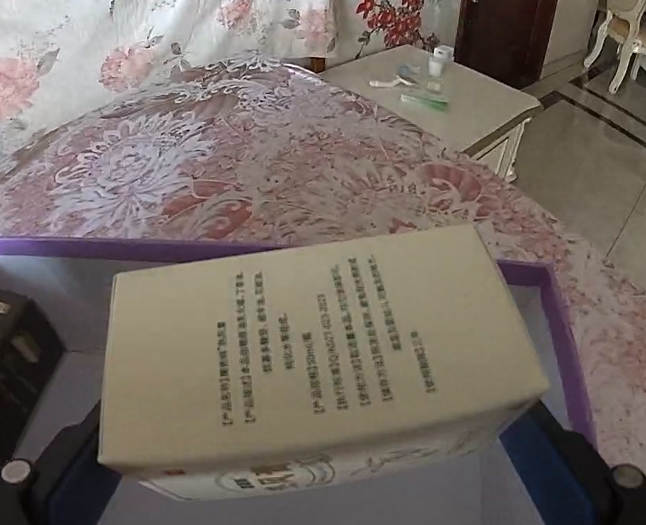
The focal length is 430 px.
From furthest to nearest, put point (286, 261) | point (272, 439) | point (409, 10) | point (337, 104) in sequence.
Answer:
point (409, 10)
point (337, 104)
point (286, 261)
point (272, 439)

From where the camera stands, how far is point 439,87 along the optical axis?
0.953m

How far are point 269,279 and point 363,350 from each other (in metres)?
0.027

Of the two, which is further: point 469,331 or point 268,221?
point 268,221

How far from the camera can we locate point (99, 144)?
43.0 centimetres

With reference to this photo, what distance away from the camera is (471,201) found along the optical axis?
355 millimetres

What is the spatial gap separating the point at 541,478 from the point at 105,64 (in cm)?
80.6

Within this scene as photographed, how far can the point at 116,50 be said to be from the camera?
62.8cm

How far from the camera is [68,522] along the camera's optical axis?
0.207 ft

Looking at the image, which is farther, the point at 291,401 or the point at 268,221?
the point at 268,221

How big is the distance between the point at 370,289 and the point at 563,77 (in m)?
2.921

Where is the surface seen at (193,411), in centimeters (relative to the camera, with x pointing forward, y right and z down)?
(7.9, -2.6, 2.9)

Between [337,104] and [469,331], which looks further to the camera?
[337,104]

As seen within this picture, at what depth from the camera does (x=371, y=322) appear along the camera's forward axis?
0.089 meters

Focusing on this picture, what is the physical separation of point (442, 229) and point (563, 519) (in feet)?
0.244

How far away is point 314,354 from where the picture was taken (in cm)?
8.5

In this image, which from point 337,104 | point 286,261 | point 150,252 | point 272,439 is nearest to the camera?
point 272,439

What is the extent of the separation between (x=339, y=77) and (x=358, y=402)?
3.389 feet

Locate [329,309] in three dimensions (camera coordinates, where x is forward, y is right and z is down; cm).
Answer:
(9.1, 0.1, 1.0)

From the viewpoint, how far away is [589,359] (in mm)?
253

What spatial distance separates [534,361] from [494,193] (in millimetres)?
315

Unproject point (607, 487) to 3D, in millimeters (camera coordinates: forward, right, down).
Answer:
(61, 55, 43)

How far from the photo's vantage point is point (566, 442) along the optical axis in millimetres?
76
